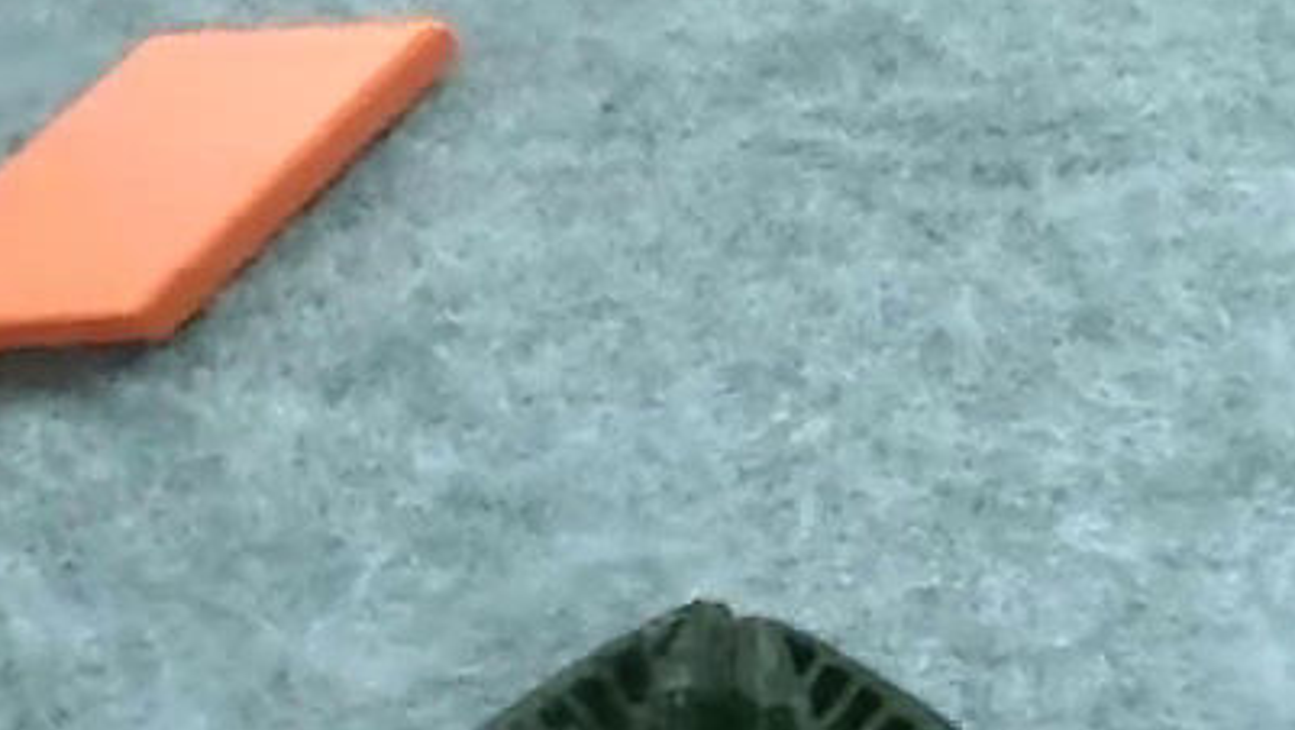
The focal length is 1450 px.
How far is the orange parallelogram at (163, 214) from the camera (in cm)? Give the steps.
Actual size ≈ 2.7 cm
Edges: (67, 107), (224, 282)
Apparent size = √((224 − 67)² + (282 − 107)²) = 235 px
Depth = focal length × actual size ÷ apparent size = 1450 × 2.7 ÷ 235 = 16.7 cm
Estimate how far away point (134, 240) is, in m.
0.163
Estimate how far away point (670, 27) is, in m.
0.184
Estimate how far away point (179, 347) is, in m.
0.169
